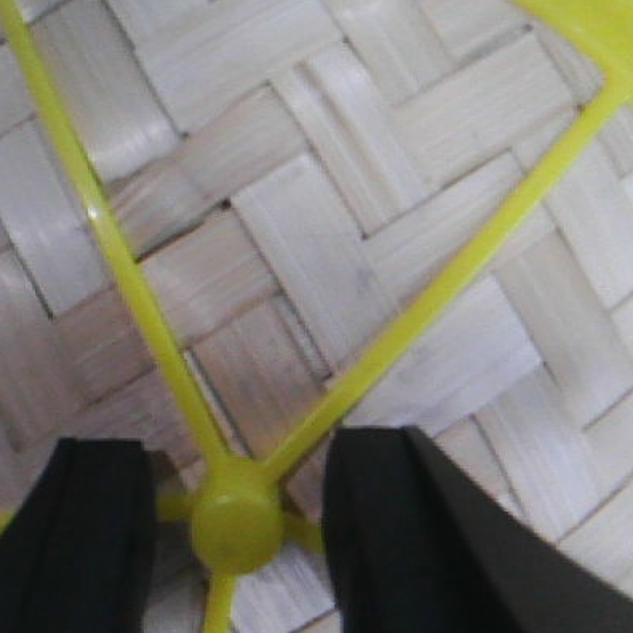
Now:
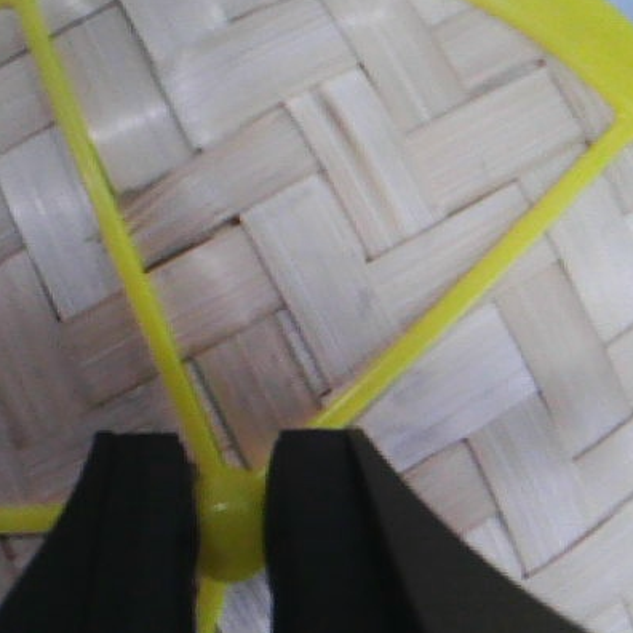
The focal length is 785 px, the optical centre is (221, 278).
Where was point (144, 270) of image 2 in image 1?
moved
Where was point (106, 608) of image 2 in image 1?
on the gripper
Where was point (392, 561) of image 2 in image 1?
on the gripper
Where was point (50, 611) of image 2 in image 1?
on the gripper
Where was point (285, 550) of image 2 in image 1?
on the gripper
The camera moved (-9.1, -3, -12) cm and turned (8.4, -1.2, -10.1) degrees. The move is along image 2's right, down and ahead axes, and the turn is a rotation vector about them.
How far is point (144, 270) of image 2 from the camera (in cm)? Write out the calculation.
In image 1: it moved, so can't triangulate
Depth ≈ 13.0 cm
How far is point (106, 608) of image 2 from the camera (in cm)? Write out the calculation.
In image 1: it moves with the camera, so can't triangulate
Depth ≈ 7.9 cm
